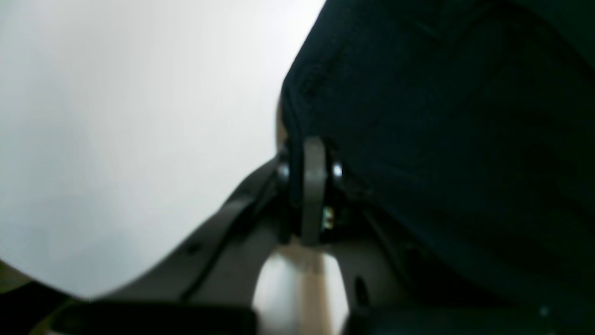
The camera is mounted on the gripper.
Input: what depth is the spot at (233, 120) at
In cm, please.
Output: 13.3 cm, roughly.
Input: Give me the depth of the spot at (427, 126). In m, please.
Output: Estimated at 0.156 m.
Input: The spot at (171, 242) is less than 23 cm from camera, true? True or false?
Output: True
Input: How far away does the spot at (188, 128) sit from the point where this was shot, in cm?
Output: I'd say 13.2 cm.
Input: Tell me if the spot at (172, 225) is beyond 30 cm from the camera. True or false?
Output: False
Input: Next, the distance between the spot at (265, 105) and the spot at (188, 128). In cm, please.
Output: Approximately 4.2 cm.
